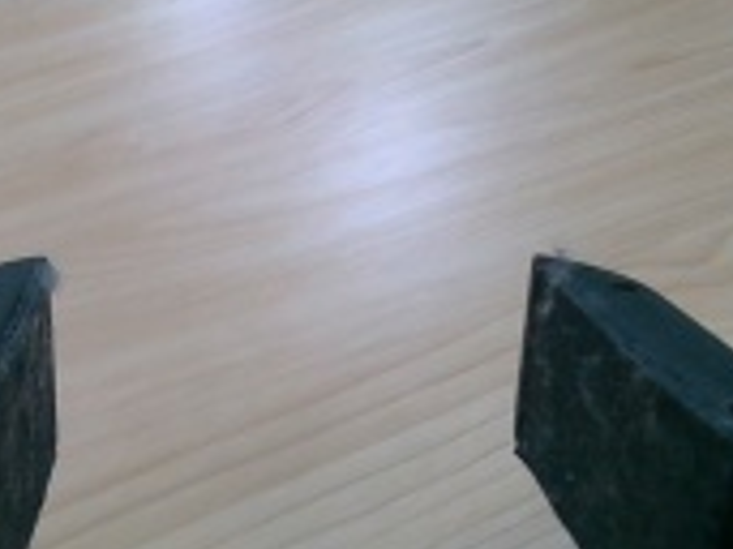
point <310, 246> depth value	33 cm
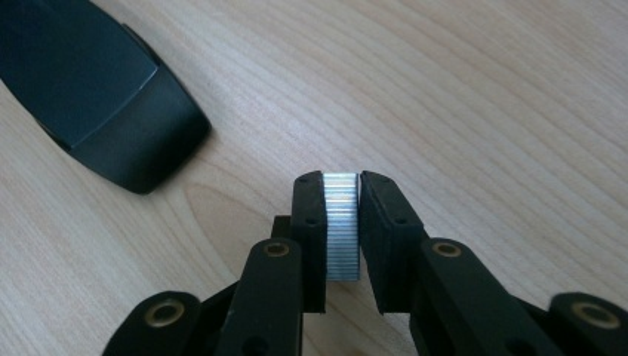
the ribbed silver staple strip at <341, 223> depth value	10 cm
